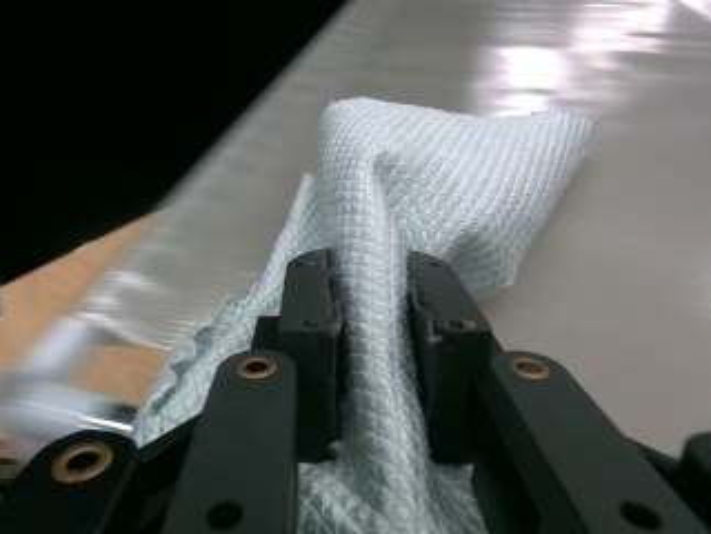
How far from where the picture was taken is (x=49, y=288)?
40.5cm

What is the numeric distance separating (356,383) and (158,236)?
431 mm

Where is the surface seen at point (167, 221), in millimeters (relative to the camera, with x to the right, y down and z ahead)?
(-191, -46, 480)

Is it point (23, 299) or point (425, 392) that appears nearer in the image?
point (425, 392)

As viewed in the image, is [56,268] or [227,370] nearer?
[227,370]

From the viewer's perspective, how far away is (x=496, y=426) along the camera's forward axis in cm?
6.6

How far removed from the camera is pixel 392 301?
0.289 ft

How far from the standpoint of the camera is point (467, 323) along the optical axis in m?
0.078

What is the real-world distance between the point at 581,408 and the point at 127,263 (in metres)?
0.437

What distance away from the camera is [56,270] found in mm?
421

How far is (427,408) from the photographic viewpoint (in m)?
0.077

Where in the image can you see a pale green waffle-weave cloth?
(434, 188)

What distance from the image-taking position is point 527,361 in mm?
74

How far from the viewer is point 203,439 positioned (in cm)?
5.5

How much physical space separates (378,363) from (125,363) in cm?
32.1

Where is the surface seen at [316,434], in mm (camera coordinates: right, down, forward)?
(-6, 27, 76)

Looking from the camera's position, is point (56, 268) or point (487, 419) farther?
point (56, 268)

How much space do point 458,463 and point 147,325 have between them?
34.6 centimetres
